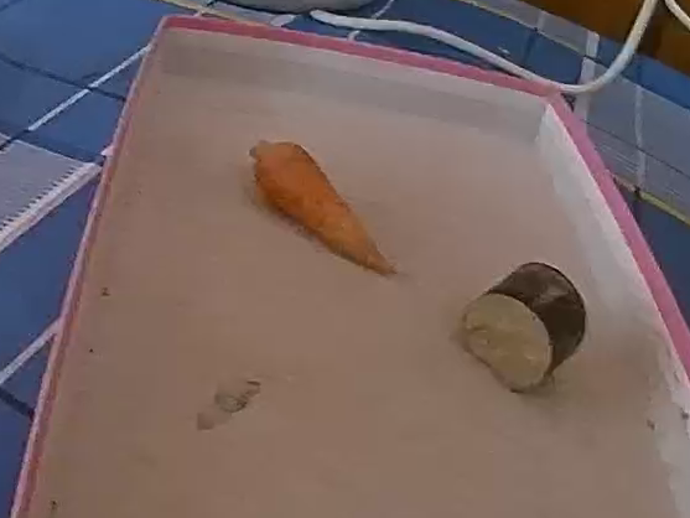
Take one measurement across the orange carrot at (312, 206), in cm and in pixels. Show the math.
Actual size ≈ 6.5 cm
Opposite edges: (253, 147), (380, 274)
Size in pixels = √((380 - 253)² + (274 - 147)²) = 180 px
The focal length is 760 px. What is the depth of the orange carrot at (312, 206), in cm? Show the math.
Depth = focal length · actual size / size in pixels = 760 · 6.5 / 180 = 27.4 cm
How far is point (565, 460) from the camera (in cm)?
21.0
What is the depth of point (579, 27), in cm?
48.9
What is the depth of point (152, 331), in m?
0.225
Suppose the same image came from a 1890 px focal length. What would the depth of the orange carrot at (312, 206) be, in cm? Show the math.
Depth = focal length · actual size / size in pixels = 1890 · 6.5 / 180 = 68.2 cm
